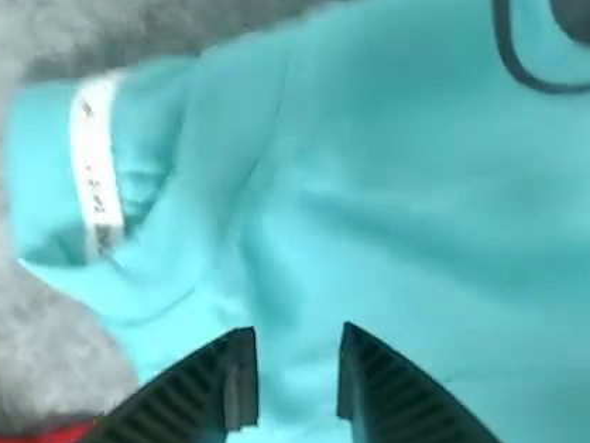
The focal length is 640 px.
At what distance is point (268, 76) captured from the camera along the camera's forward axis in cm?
14.8

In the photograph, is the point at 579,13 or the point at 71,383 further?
the point at 71,383

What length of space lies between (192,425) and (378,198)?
0.244 ft

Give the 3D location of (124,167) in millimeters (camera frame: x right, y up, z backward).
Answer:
(-40, 13, -150)

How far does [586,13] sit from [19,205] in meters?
0.142

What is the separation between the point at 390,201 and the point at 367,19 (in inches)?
1.65

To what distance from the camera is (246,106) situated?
0.488 feet

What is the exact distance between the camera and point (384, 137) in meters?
0.150

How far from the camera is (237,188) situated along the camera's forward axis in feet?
0.500

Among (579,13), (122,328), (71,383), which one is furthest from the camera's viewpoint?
(71,383)

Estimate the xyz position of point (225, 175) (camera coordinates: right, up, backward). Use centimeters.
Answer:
(-1.7, 1.1, -15.1)

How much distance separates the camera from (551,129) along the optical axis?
0.488 ft

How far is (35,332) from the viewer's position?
0.586ft

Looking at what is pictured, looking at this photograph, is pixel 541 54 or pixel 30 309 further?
pixel 30 309

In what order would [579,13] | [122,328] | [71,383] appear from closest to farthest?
1. [579,13]
2. [122,328]
3. [71,383]

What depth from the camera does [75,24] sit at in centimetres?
15.1

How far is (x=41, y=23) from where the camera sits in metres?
0.151

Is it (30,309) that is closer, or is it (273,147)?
(273,147)

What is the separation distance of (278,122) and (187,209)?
0.098 ft

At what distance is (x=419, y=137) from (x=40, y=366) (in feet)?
0.405

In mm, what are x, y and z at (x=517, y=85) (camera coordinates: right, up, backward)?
(51, 31, -147)

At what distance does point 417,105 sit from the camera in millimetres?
148
